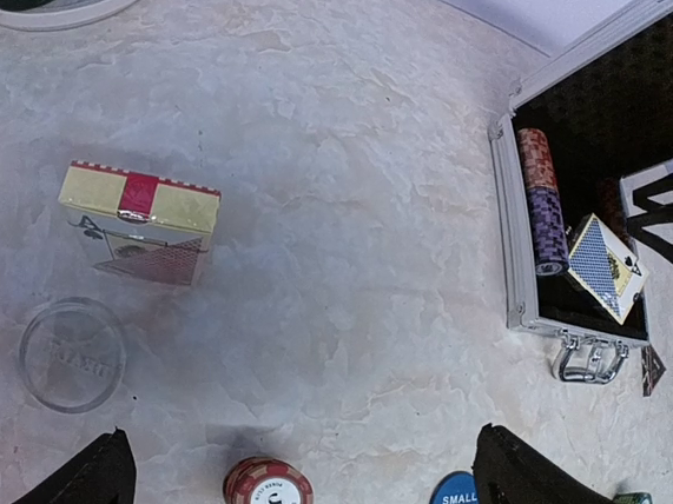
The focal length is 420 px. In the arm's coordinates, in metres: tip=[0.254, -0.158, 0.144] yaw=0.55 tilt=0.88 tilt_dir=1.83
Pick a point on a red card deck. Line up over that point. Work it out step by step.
Red card deck: at (139, 220)
Where the gripper would land: (222, 431)
Gap right in the picture ≈ -0.048 m
Gap up in the picture ≈ 0.082 m
Picture right, in the arm's axes = (cos(yaw), sin(yaw)) = (cos(0.55), sin(0.55)) = (0.853, 0.523)
Picture up, in the arm's axes = (-sin(yaw), cos(yaw)) = (-0.523, 0.853)
Move = gap right * picture right + gap up * picture up = -0.048 * (0.853, 0.523) + 0.082 * (-0.523, 0.853) = (-0.084, 0.045) m
New position = tip + move = (0.254, -0.158) + (-0.084, 0.045) = (0.170, -0.113) m
Length of the move = sqrt((-0.084)^2 + 0.045^2) = 0.095 m
Lined up before moving (within 0.02 m)? 0.095 >= 0.02, so no
